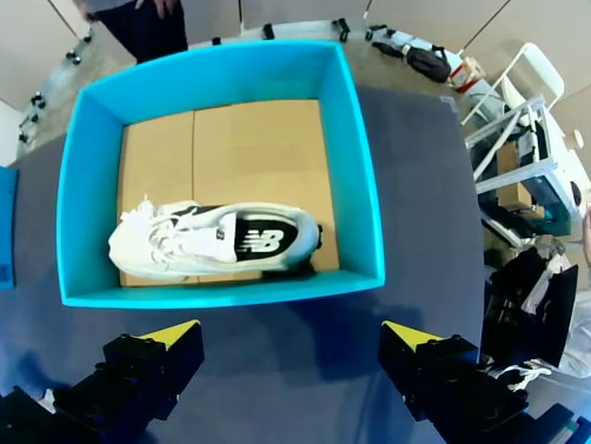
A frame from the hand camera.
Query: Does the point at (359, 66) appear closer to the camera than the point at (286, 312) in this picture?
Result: No.
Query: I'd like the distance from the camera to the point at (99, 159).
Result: The picture puts the point at (99, 159) at a depth of 286 mm.
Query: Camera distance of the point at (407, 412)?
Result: From the viewpoint of this photo, the point at (407, 412) is 341 mm away.
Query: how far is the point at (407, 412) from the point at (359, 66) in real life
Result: The distance separating the point at (359, 66) and the point at (407, 412) is roughly 1699 mm.
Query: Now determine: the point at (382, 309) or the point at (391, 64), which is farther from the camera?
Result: Of the point at (382, 309) and the point at (391, 64), the one farther from the camera is the point at (391, 64).
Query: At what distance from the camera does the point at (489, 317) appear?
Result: Seen from the camera, the point at (489, 317) lies at a depth of 1067 mm.
